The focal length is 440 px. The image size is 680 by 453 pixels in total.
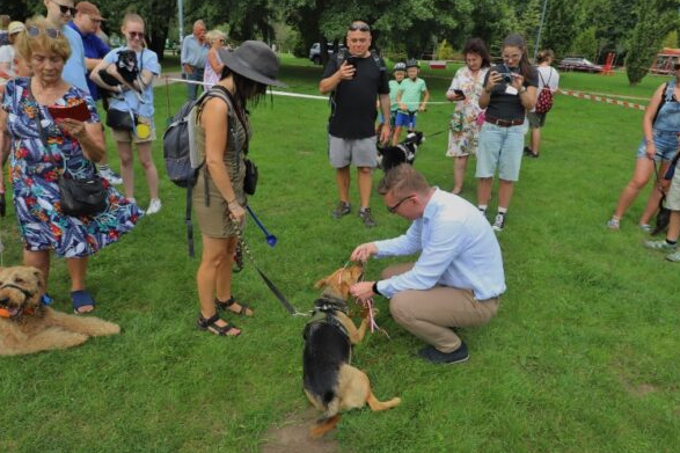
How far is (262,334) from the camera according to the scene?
346 centimetres

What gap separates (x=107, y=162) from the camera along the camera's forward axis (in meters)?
6.79

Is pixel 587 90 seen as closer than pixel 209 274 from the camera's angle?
No

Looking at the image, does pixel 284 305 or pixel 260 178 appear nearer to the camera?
pixel 284 305

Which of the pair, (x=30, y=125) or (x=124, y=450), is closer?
(x=124, y=450)

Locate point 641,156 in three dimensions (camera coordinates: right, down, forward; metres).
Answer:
(3.57, -0.82, 5.29)

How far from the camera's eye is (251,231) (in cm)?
520

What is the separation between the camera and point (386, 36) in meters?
18.8

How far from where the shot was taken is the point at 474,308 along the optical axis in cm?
306

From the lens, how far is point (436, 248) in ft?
9.43

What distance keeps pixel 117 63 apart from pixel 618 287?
561 centimetres

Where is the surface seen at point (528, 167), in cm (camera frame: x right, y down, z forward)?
(356, -112, 839)

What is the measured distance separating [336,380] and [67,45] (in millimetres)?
2729

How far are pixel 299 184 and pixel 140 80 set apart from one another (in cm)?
265

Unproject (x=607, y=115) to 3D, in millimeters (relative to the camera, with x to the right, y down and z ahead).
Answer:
(8876, -3689, 14777)

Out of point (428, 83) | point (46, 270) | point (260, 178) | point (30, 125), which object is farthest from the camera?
point (428, 83)

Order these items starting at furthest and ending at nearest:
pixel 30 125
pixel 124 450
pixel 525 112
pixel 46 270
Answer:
pixel 525 112
pixel 46 270
pixel 30 125
pixel 124 450

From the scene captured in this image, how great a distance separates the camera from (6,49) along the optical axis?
527 cm

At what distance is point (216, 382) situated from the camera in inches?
117

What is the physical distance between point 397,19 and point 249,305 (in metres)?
17.1

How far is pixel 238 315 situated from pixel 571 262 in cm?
351

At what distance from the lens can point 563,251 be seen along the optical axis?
16.5 ft

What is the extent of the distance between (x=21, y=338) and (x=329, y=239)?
9.76 ft
